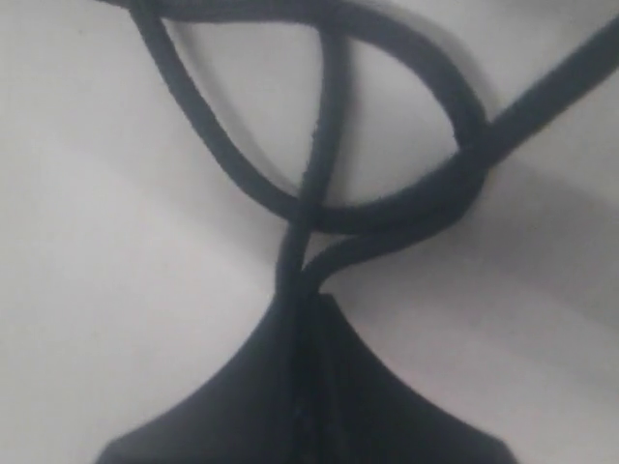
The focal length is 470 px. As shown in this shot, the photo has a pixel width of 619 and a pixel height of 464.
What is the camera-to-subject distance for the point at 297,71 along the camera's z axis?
0.12 m

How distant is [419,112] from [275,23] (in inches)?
1.68

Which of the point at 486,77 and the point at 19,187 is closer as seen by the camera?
the point at 486,77

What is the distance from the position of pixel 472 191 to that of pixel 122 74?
107 mm

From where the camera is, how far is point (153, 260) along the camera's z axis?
0.17 meters

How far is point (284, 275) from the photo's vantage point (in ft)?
0.45

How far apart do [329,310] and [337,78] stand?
0.06 m

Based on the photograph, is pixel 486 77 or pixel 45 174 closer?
pixel 486 77

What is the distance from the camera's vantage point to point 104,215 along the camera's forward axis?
168 mm

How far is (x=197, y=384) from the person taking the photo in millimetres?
175

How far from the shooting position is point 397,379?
0.08 metres

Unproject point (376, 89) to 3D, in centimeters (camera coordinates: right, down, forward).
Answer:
(1.7, -2.9, 11.5)

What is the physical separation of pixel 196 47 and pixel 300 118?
0.04 m

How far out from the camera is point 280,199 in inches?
5.23

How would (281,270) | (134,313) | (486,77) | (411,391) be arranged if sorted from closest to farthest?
(411,391)
(486,77)
(281,270)
(134,313)

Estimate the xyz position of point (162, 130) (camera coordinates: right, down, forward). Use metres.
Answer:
(-0.044, -0.024, 0.144)

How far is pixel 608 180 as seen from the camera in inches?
3.98

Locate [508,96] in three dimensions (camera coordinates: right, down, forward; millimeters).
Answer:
(44, -25, 105)

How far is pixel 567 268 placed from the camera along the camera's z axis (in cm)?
10.9

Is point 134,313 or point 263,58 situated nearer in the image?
point 263,58

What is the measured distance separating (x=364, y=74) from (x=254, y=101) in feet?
0.10

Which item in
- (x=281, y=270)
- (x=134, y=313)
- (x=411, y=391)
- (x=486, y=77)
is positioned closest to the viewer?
(x=411, y=391)

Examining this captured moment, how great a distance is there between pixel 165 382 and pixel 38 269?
2.82 inches
